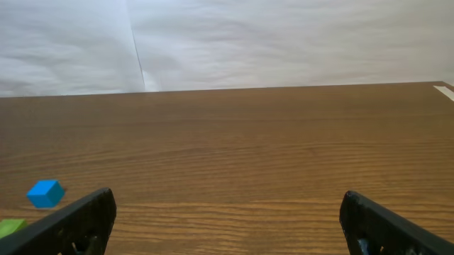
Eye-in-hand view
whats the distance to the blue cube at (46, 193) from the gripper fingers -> About 32.2 centimetres
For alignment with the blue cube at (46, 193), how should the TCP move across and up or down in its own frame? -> Left by 24.3 centimetres and down by 14.6 centimetres
